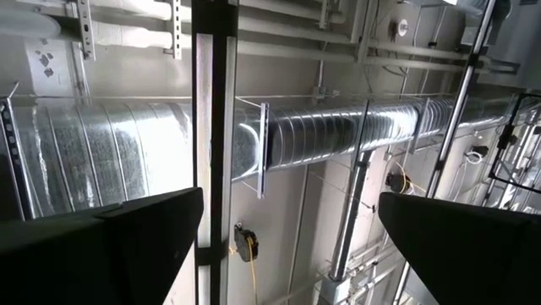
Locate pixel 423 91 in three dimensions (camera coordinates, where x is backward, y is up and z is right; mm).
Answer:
(-3549, 802, 1995)

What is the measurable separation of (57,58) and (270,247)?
2.474 m

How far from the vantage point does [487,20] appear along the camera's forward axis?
7.395ft

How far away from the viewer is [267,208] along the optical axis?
282.0 cm

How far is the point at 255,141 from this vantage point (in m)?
1.682

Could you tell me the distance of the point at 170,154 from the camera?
145.6 cm

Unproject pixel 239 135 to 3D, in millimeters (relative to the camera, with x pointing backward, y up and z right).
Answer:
(-1614, 109, -179)

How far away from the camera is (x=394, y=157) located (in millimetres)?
3611

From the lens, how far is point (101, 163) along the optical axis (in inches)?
50.54

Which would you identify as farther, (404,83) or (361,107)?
(404,83)

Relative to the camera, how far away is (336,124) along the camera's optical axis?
7.022 feet

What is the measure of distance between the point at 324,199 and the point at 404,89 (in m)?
1.627

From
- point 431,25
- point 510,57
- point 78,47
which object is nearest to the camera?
point 78,47

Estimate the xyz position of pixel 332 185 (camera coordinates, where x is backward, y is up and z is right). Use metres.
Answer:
(-3.309, -0.374, 0.750)

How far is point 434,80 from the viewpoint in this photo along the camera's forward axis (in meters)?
3.596

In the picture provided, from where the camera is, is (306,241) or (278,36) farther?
(306,241)

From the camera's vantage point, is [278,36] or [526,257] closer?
[526,257]

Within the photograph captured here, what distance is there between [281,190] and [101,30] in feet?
6.584

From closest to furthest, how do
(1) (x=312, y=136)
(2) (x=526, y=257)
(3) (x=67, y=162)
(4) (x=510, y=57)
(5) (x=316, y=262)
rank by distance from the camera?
(2) (x=526, y=257), (3) (x=67, y=162), (1) (x=312, y=136), (5) (x=316, y=262), (4) (x=510, y=57)

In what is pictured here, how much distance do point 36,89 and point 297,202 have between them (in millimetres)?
2381

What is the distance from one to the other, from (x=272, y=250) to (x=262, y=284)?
44.4 centimetres

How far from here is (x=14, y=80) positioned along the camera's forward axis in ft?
4.543

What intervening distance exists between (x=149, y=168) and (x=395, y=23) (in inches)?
106.74
